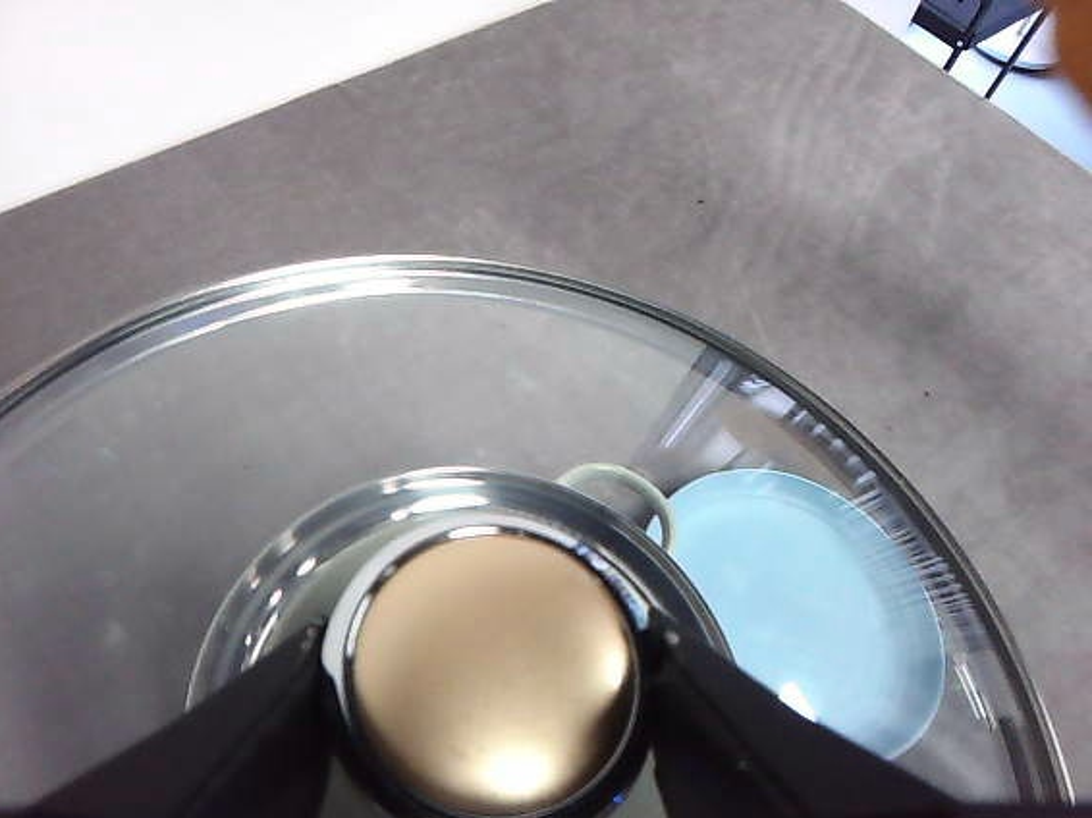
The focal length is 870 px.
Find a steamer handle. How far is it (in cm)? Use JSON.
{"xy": [496, 666], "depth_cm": 10.7}
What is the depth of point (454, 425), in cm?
60.9
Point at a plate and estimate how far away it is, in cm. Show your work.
Location: (822, 599)
Edges: (734, 468), (908, 749)
Apparent size = sqrt((908 - 734)^2 + (749 - 468)^2) = 331 px
True size ≈ 20.0 cm
Distance = focal length * true size / apparent size = 870 * 20.0 / 331 = 52.6 cm
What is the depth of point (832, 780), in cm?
8.3
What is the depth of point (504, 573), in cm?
11.2
